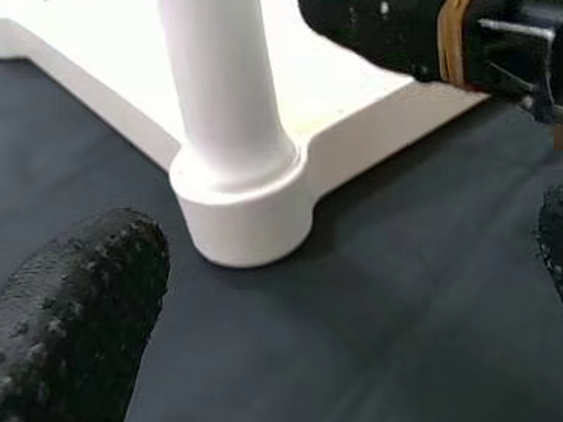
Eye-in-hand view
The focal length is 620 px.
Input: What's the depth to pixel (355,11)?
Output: Looks like 16.1 cm.
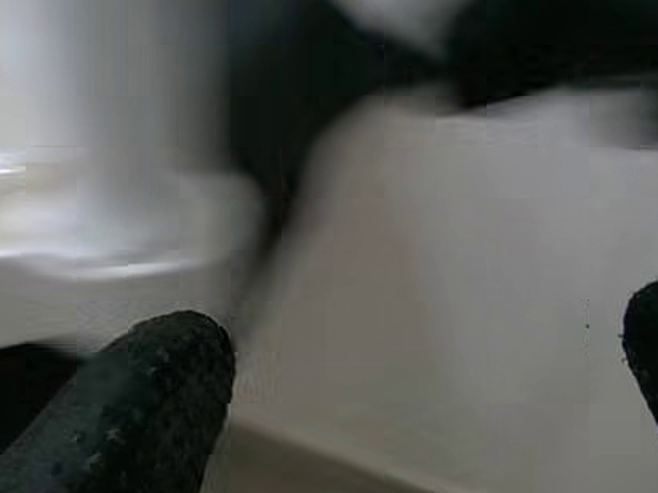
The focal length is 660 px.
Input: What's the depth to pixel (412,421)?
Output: Looks like 81.2 cm.
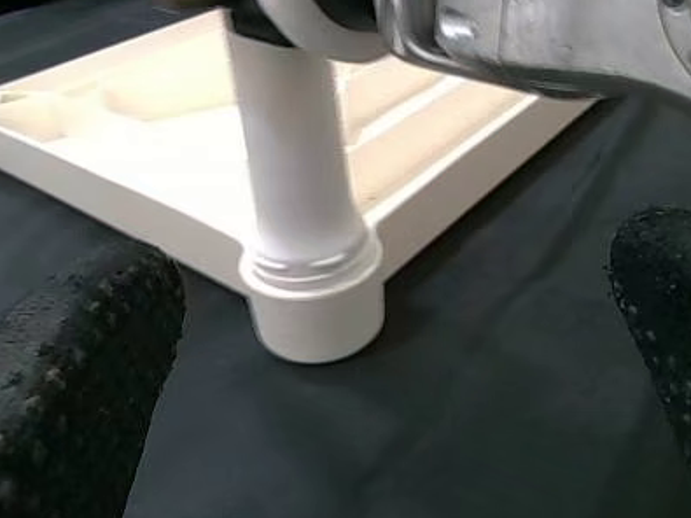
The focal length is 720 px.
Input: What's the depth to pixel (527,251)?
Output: Looks like 32.2 cm.
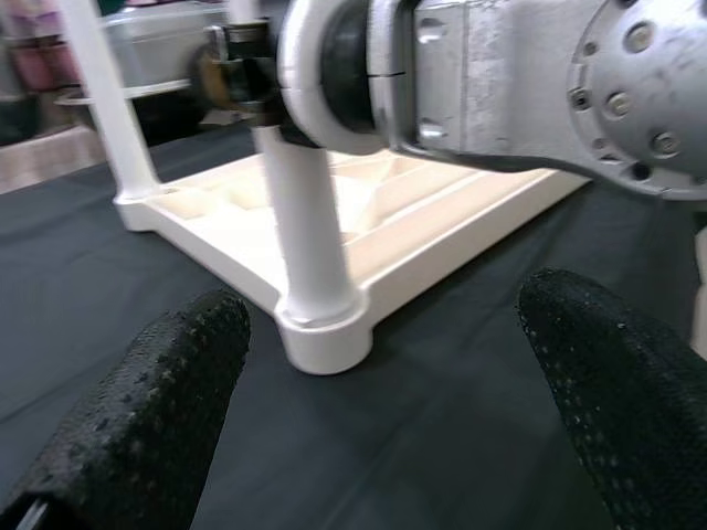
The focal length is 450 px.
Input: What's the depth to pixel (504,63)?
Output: Looks like 12.0 cm.
